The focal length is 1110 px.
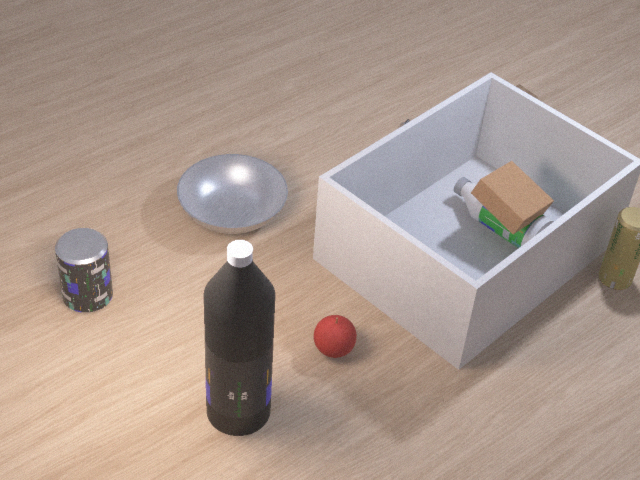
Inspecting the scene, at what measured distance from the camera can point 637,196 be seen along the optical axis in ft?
6.196

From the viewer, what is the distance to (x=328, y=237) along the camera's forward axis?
5.503 ft

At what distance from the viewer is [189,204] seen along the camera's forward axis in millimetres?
1778

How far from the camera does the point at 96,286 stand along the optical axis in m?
1.595

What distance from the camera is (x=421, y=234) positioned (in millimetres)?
1787

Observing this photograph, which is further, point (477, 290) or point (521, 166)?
point (521, 166)

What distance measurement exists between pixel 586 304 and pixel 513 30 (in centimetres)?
74.5

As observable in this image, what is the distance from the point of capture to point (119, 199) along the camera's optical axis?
181.0 centimetres

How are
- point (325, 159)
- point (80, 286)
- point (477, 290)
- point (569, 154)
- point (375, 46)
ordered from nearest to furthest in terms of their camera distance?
point (477, 290)
point (80, 286)
point (569, 154)
point (325, 159)
point (375, 46)

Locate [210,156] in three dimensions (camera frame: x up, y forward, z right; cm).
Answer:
(14.3, 190.0, -18.8)

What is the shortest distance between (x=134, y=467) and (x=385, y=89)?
0.923 meters

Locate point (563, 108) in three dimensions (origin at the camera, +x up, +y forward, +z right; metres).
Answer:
(0.244, 2.055, 0.451)

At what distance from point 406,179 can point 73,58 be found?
70.9 cm

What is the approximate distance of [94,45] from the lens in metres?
2.114

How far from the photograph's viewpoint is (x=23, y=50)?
2090 mm

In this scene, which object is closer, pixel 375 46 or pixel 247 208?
pixel 247 208

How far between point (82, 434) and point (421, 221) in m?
0.653
